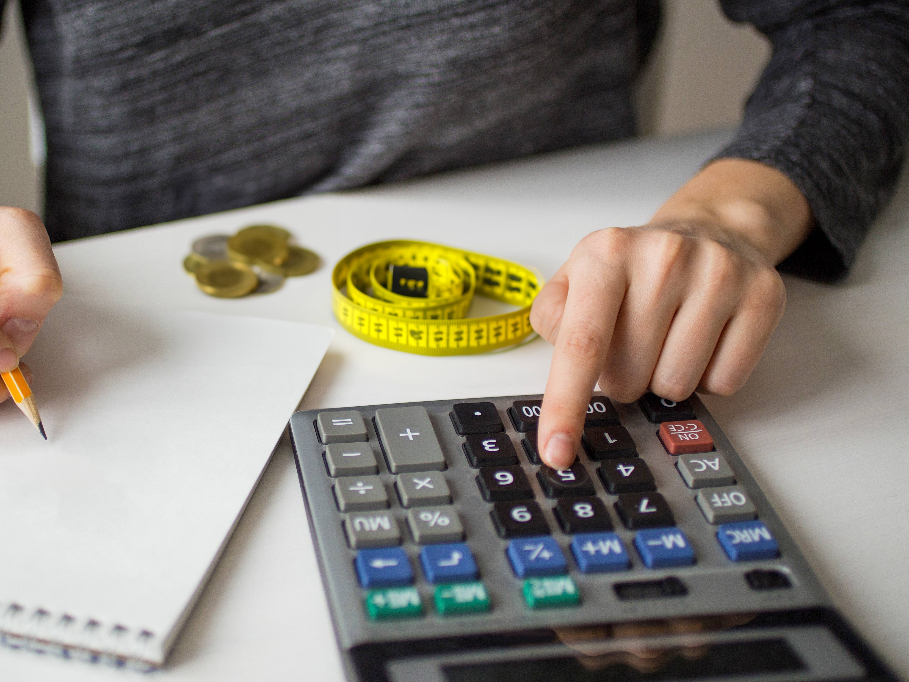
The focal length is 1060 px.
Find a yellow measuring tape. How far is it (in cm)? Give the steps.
Position in the image: (432, 298)
Edges: (334, 291), (529, 306)
Span in the image = √((529 − 334)² + (306 − 291)²) = 196 px
Real span ≈ 9.0 cm
Distance = focal length × real span ÷ span in the image = 1060 × 9.0 ÷ 196 = 48.7 cm
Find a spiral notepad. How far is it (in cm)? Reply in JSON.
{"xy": [70, 492], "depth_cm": 35.5}
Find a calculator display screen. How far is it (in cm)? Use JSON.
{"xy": [621, 671], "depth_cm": 29.2}
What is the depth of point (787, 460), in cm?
38.9
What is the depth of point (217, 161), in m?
0.654
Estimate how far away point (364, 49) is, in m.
0.599
